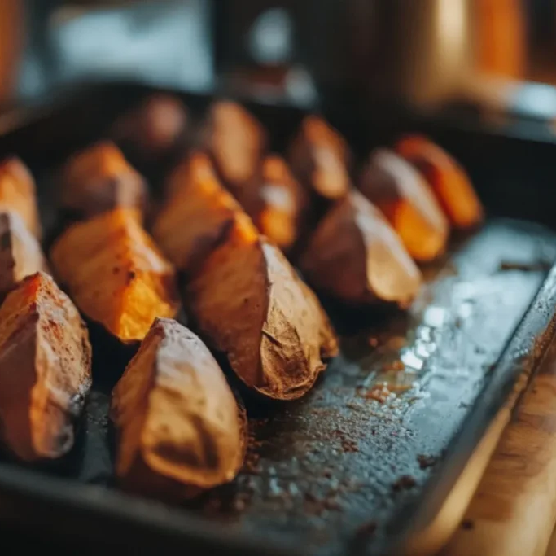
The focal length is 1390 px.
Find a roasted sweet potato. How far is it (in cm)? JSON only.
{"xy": [32, 369], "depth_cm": 54.8}
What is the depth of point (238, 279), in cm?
63.2
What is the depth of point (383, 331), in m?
0.667
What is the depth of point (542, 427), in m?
0.566
